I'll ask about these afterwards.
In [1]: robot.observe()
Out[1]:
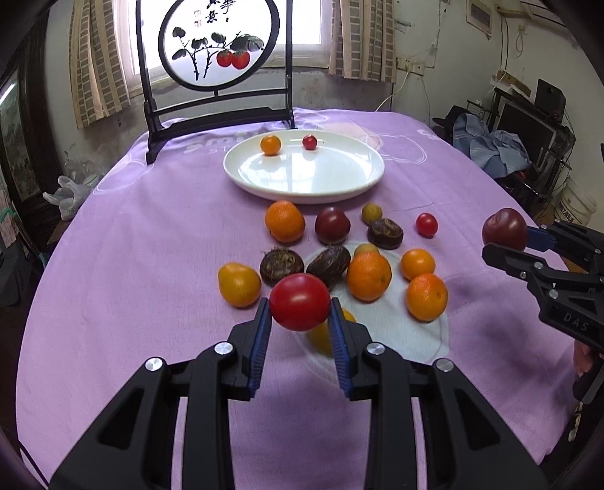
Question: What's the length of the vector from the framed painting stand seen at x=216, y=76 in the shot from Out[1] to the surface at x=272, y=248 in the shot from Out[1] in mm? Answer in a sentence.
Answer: The actual distance between the framed painting stand seen at x=216, y=76 in the shot from Out[1] and the surface at x=272, y=248 in the shot from Out[1] is close to 438 millimeters.

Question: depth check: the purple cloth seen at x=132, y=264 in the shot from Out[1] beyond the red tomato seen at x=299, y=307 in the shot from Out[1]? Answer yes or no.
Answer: yes

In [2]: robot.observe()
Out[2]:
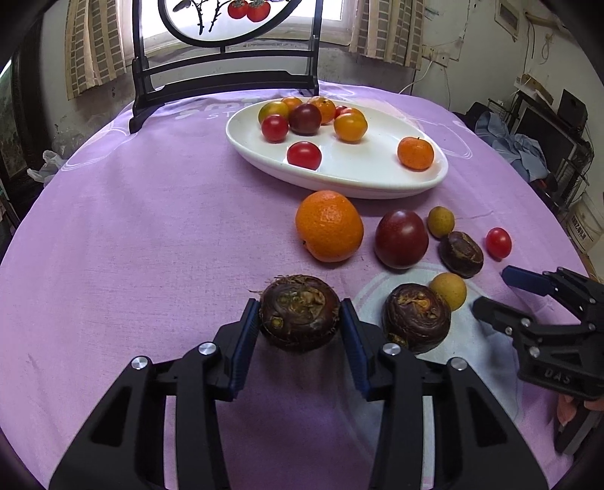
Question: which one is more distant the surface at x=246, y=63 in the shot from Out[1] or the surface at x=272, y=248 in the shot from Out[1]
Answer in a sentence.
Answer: Of the surface at x=246, y=63 in the shot from Out[1] and the surface at x=272, y=248 in the shot from Out[1], the one farther from the camera is the surface at x=246, y=63 in the shot from Out[1].

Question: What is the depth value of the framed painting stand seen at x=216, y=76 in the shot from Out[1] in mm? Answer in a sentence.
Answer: Looking through the camera, the framed painting stand seen at x=216, y=76 in the shot from Out[1] is about 389 millimeters away.

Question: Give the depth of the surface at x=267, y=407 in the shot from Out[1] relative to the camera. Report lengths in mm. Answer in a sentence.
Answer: From the lens, the surface at x=267, y=407 in the shot from Out[1] is about 143 millimeters away.

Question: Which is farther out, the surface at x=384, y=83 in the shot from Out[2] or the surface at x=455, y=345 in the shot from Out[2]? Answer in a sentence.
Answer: Out of the surface at x=384, y=83 in the shot from Out[2] and the surface at x=455, y=345 in the shot from Out[2], the one further from the camera is the surface at x=384, y=83 in the shot from Out[2].

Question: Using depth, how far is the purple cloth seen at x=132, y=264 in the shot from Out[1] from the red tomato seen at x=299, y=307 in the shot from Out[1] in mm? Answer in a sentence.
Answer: A straight line from the purple cloth seen at x=132, y=264 in the shot from Out[1] to the red tomato seen at x=299, y=307 in the shot from Out[1] would be 235 millimeters long.

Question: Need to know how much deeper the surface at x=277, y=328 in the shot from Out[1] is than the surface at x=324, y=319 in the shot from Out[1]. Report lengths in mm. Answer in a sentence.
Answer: The distance from the camera to the surface at x=277, y=328 in the shot from Out[1] minus the distance to the surface at x=324, y=319 in the shot from Out[1] comes out to 78 millimeters.

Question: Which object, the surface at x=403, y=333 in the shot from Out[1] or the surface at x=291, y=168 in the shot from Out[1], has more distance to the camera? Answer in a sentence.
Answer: Looking at the surface at x=403, y=333 in the shot from Out[1] and the surface at x=291, y=168 in the shot from Out[1], the one further back is the surface at x=291, y=168 in the shot from Out[1].

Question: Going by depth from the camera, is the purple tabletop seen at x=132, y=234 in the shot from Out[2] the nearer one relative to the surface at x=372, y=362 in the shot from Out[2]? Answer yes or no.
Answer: no

